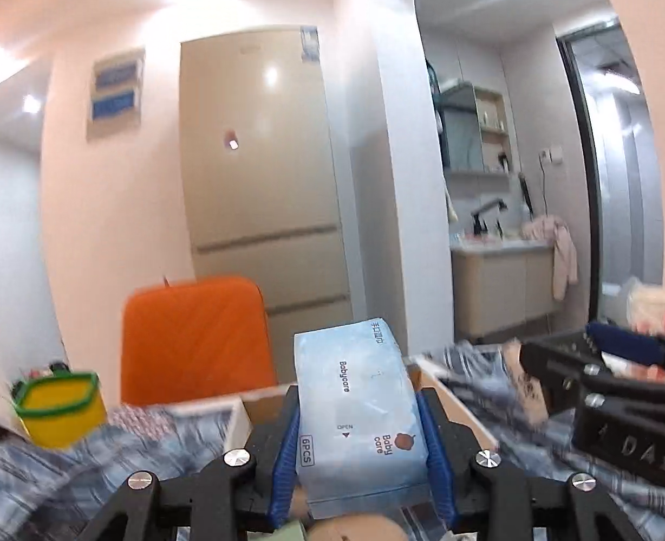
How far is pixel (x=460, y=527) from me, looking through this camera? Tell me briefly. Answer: Pixel (x=460, y=527) lies at roughly 0.05 metres from the camera.
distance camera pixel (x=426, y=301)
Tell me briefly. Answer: In this image, the depth of pixel (x=426, y=301) is roughly 1.36 metres.
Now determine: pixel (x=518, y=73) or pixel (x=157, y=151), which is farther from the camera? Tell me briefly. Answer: Checking pixel (x=518, y=73) against pixel (x=157, y=151), the farther from the camera turns out to be pixel (x=518, y=73).
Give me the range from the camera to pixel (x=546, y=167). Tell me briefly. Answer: The distance between the lens and pixel (x=546, y=167) is 1.74 metres.
